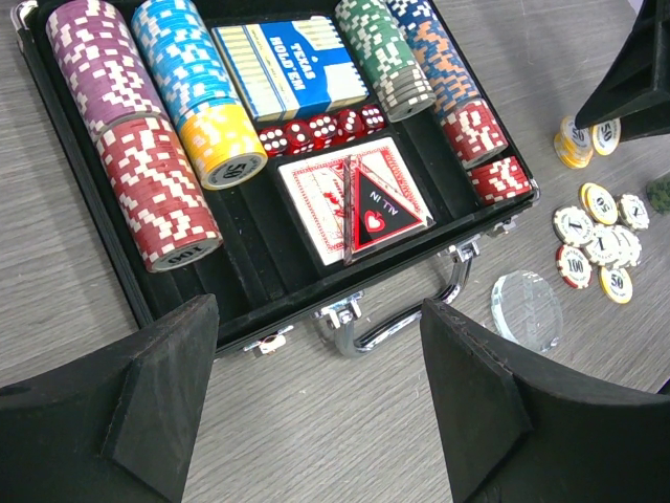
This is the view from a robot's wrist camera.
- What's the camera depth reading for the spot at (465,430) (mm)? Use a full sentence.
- The spot at (465,430) lies at roughly 104 mm from the camera.
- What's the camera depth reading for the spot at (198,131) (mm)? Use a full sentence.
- The spot at (198,131) lies at roughly 235 mm from the camera.
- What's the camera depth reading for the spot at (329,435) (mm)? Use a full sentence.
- The spot at (329,435) lies at roughly 256 mm from the camera.
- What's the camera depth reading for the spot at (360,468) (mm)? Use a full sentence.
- The spot at (360,468) lies at roughly 257 mm from the camera.
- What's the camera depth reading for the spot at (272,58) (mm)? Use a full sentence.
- The spot at (272,58) lies at roughly 287 mm from the camera.
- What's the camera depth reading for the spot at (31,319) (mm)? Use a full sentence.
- The spot at (31,319) lies at roughly 212 mm from the camera.
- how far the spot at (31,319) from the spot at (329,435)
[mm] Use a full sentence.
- A straight line from the spot at (31,319) to the spot at (329,435) would be 165 mm long.
